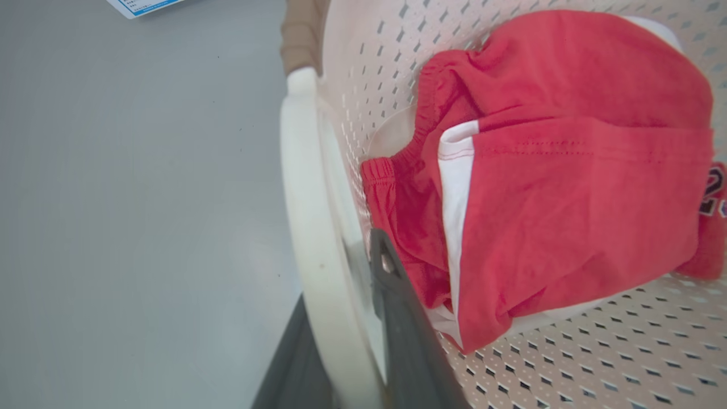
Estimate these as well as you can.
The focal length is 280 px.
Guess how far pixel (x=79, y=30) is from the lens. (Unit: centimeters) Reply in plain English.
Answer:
Around 36.3 cm.
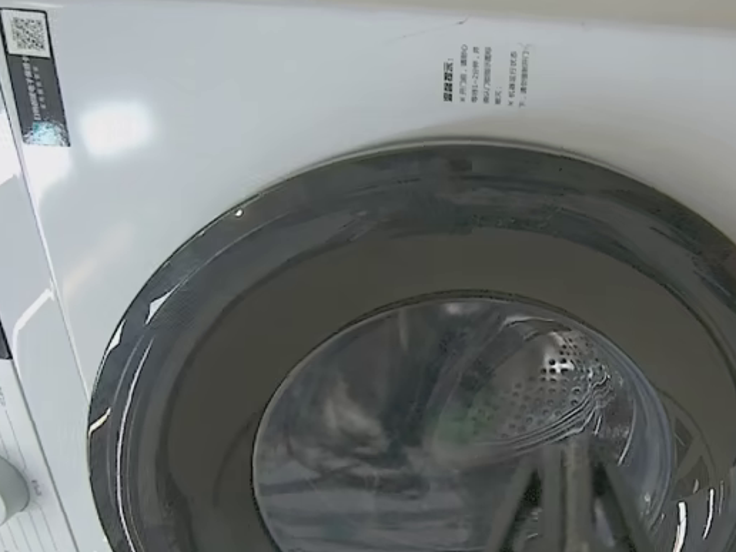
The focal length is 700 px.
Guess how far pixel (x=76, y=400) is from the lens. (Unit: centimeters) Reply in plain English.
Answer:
Around 56.4 cm.
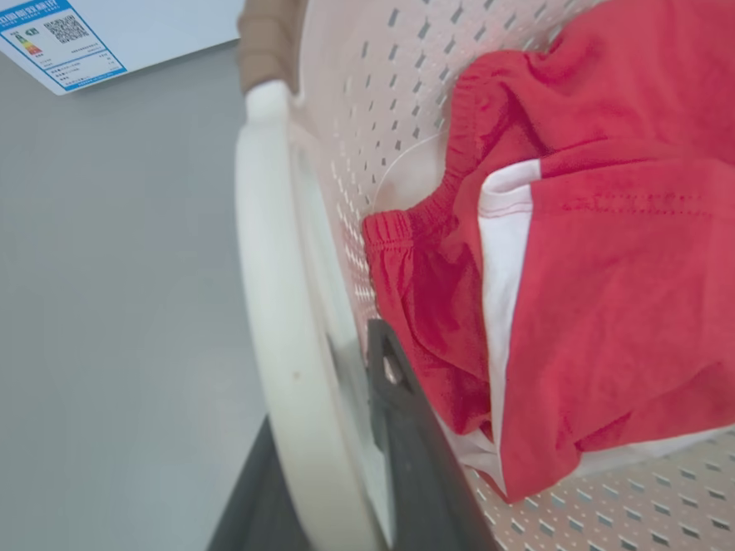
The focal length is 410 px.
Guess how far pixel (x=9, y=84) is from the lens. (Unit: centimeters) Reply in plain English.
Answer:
Around 41.4 cm.
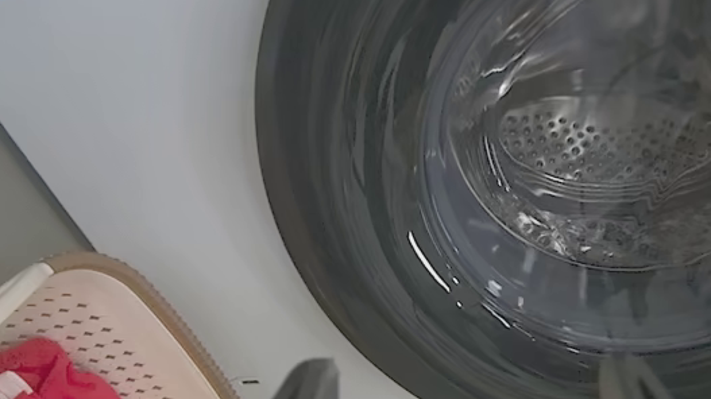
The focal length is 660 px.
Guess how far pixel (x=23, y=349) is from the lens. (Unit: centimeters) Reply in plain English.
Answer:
Around 51.3 cm.
